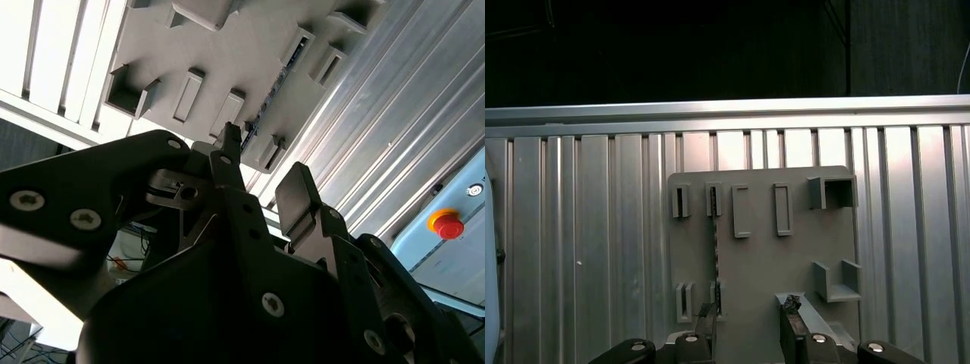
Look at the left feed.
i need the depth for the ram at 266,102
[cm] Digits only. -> 32.1
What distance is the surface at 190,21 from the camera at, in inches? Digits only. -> 11.1
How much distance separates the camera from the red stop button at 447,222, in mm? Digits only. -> 345
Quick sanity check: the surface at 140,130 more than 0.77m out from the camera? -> no
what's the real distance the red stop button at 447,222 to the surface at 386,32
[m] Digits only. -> 0.224
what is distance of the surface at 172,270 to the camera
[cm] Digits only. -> 7.0
